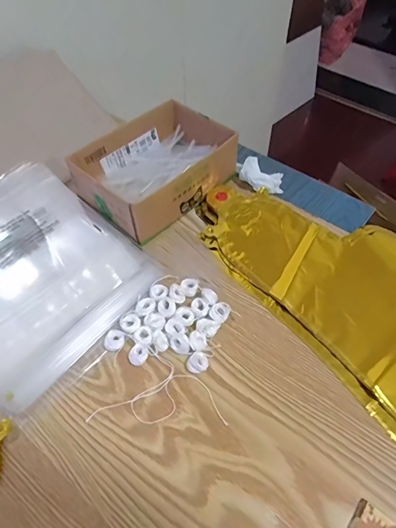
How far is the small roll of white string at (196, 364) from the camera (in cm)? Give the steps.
Endpoints: (186, 363), (208, 363)
Physical span: about 2.2 cm
Span in pixels = 208 - 186 = 22 px
Focal length: about 390 px
Distance from the camera = focal length * physical span / span in pixels = 390 * 2.2 / 22 = 39.0 cm
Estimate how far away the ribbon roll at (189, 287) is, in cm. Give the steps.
Endpoints: (189, 278), (189, 297)
Physical span: about 2.1 cm
Span in pixels = 297 - 278 = 19 px
Distance from the camera = focal length * physical span / span in pixels = 390 * 2.1 / 19 = 43.1 cm
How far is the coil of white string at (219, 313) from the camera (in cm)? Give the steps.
Endpoints: (225, 302), (214, 321)
Physical span: about 2.2 cm
Span in pixels = sqrt((225 - 214)^2 + (321 - 302)^2) = 22 px
Distance from the camera = focal length * physical span / span in pixels = 390 * 2.2 / 22 = 39.0 cm
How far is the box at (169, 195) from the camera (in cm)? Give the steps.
Endpoints: (93, 209), (215, 120)
Physical span: about 19.7 cm
Span in pixels = sqrt((215 - 93)^2 + (209 - 120)^2) = 151 px
Distance from the camera = focal length * physical span / span in pixels = 390 * 19.7 / 151 = 50.9 cm
